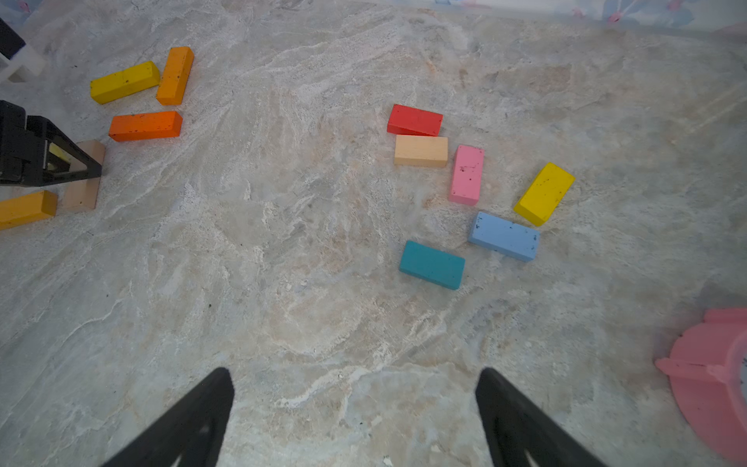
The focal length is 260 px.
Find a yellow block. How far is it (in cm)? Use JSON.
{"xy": [538, 203], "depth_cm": 27.3}
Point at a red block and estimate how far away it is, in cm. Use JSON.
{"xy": [411, 120], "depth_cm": 31.6}
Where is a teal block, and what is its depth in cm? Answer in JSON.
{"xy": [426, 263], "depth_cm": 26.3}
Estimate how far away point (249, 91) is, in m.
0.364
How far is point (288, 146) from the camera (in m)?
0.333
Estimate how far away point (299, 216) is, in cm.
30.3
